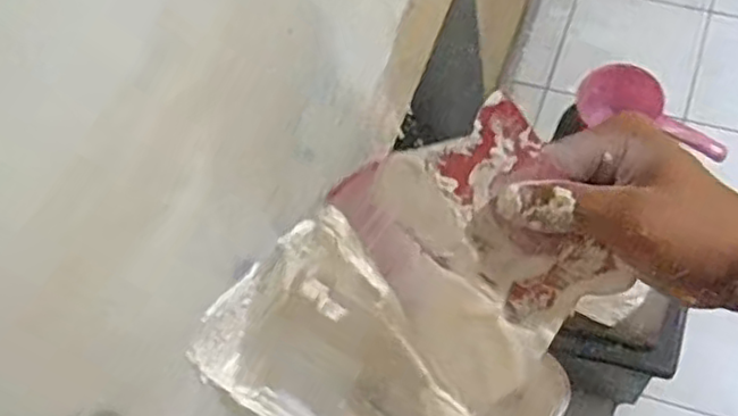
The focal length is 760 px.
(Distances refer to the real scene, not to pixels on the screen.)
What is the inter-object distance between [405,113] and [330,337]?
0.603 meters

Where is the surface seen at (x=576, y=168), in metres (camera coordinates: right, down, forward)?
(0.094, -0.018, 0.331)

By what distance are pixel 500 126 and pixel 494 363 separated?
108mm

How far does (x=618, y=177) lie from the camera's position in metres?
0.327

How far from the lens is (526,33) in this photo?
1519mm

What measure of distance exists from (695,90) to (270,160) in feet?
3.710

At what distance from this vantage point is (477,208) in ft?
1.121

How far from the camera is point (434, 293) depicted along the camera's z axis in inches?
13.65

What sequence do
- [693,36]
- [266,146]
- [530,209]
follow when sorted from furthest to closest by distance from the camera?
[693,36] > [266,146] > [530,209]

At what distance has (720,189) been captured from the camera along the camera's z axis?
1.044 ft

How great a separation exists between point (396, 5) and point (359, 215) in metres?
0.549

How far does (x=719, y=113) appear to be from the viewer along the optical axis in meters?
1.486

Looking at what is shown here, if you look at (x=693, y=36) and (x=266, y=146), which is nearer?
(x=266, y=146)

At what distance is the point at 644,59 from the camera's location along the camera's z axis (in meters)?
1.517

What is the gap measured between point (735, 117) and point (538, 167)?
1.338 metres

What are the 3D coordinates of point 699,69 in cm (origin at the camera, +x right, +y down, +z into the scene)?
(68.0, -28.4, 147.7)

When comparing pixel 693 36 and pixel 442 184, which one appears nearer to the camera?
pixel 442 184

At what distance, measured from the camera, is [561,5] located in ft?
4.997

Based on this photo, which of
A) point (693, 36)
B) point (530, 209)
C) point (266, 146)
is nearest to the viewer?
point (530, 209)

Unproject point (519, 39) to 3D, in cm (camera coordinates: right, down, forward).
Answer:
(31.0, -34.0, 151.6)

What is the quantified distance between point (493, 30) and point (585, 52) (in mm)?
194

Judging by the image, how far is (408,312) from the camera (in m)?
0.351

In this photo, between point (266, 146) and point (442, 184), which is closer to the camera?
point (442, 184)
